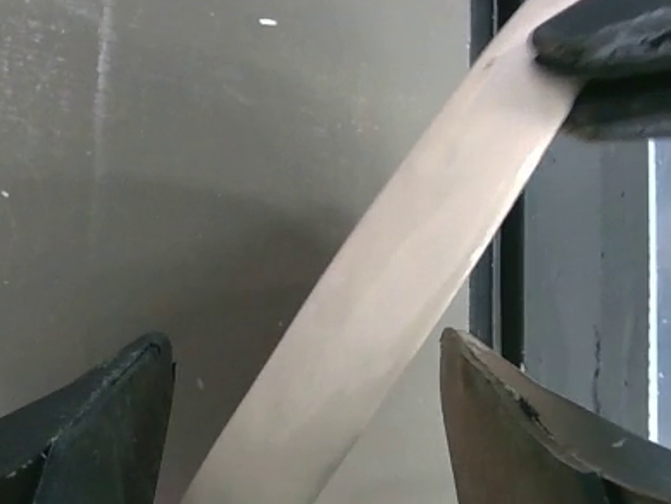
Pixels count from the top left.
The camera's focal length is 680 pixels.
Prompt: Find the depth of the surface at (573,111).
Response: It's about 9.8 cm away.

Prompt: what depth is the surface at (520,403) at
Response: I'd estimate 10.1 cm.

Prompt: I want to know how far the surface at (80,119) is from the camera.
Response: Somewhere near 21.8 cm.

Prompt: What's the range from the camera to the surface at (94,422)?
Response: Roughly 9.5 cm from the viewpoint.

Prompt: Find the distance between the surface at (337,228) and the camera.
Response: It's 28.3 cm away.

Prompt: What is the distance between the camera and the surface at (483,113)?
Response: 10.0 cm from the camera.

